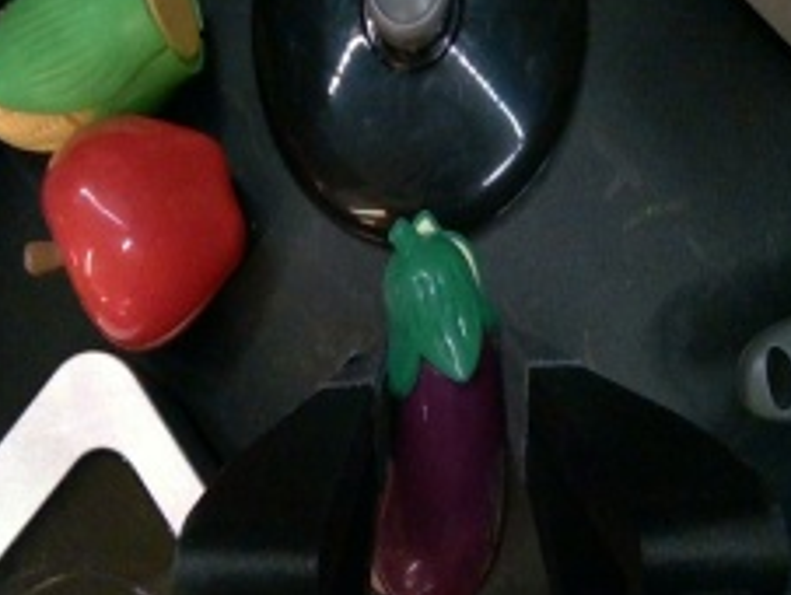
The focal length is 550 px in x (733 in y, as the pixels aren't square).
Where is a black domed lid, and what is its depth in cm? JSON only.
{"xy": [418, 33], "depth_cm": 16.6}
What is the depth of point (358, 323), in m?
0.187
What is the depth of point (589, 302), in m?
0.180
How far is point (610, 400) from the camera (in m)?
0.099
